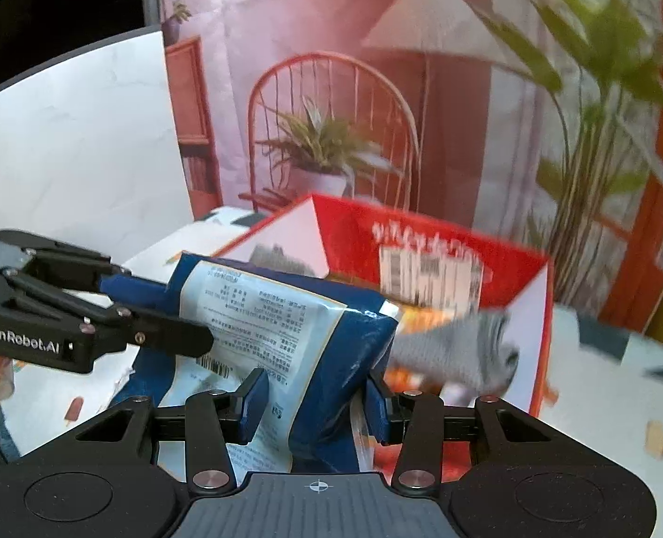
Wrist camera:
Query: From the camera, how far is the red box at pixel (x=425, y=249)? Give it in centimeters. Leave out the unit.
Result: 40.4
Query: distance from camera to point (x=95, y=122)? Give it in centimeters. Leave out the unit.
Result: 94.5
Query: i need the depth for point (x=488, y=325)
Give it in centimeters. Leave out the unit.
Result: 24.8
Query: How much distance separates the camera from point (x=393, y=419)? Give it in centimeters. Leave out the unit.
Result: 8.9
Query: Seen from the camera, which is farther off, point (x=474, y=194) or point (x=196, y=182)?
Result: point (x=196, y=182)
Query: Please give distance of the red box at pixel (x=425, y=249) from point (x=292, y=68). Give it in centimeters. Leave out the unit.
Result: 48.3
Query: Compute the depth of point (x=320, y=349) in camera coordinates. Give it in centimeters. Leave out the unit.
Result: 12.5
